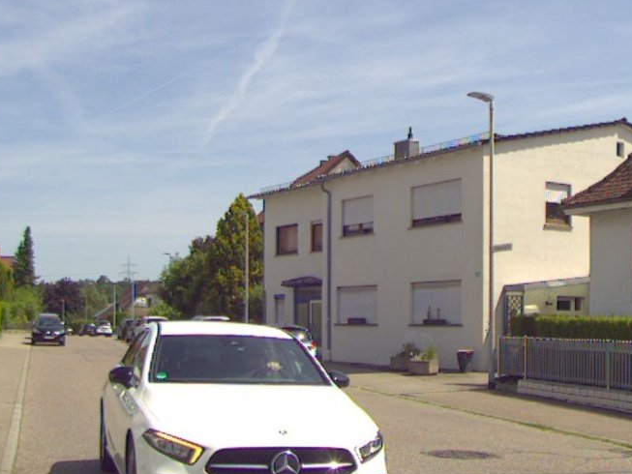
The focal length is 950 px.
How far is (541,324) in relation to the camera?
19.7 meters

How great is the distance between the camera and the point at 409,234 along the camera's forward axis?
29.9 m

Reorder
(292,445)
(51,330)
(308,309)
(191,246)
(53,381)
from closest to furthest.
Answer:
1. (292,445)
2. (53,381)
3. (308,309)
4. (51,330)
5. (191,246)

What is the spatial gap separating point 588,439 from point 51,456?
681 cm

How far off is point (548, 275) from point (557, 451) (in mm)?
17151

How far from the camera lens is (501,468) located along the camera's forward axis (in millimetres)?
9250

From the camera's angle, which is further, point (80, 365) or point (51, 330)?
point (51, 330)

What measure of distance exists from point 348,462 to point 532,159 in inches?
924

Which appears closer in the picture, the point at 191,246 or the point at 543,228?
the point at 543,228

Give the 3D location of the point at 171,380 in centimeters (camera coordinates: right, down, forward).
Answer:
(-107, 104, 708)

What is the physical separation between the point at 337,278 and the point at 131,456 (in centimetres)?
2692

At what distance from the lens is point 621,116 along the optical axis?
30752 millimetres

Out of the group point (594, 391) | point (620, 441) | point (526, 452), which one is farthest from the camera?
point (594, 391)

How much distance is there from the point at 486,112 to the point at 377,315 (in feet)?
36.6

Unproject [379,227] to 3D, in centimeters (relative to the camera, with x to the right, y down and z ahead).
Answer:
(209, -26, 3117)

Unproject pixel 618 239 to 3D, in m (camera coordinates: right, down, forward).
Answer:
(7.06, 0.07, 22.09)

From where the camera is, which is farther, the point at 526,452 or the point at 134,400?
the point at 526,452

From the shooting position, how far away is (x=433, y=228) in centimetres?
2889

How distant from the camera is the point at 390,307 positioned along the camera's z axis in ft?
100

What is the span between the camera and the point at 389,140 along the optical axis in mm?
35458

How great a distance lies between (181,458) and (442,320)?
22803mm

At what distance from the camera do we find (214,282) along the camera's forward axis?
4917cm

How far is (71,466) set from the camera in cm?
898
